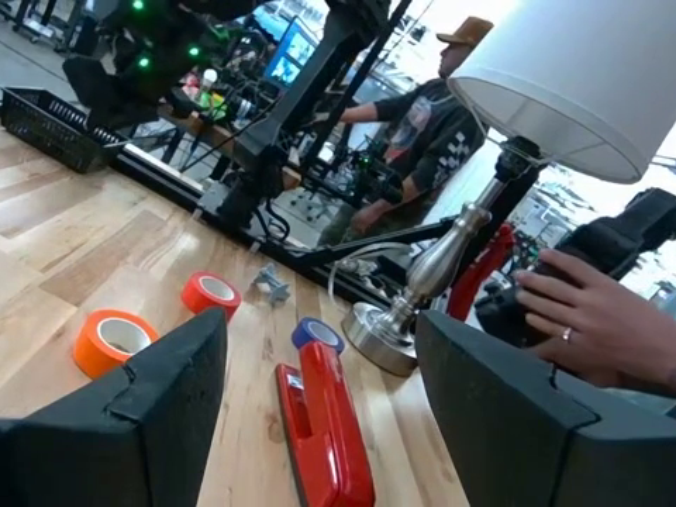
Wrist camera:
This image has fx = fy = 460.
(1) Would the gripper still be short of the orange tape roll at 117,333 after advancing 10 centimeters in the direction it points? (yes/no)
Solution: yes
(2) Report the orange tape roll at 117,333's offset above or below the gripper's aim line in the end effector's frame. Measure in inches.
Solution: down 5.0 inches
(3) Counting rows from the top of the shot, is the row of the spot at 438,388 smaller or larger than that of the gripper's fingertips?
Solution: larger
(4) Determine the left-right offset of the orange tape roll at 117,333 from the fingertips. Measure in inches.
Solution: left 5.6 inches
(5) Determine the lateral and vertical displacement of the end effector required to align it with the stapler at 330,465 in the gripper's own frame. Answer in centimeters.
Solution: right 2.5 centimeters, down 20.6 centimeters
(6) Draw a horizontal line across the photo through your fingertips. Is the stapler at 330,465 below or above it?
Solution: below
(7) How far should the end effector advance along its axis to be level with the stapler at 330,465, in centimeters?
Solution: 16.9 centimeters
